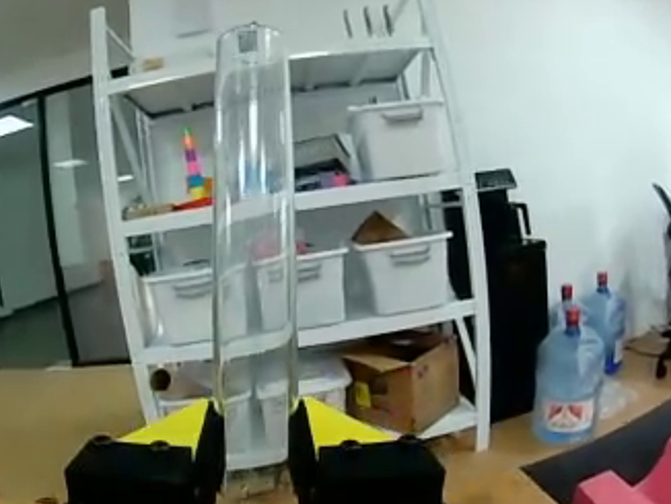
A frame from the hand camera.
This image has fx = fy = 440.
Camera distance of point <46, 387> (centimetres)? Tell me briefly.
The depth of point <46, 387> is 241.9 centimetres.

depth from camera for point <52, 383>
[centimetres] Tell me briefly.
From the viewpoint of this photo, point <52, 383> is 252.4 centimetres away.

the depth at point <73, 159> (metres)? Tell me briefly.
Seen from the camera, point <73, 159> lies at a depth of 2.832 metres.

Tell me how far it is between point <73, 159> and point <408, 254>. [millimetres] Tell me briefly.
Going straight from point <73, 159> to point <408, 254> covers 2769 millimetres.

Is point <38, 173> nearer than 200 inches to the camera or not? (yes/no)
Yes

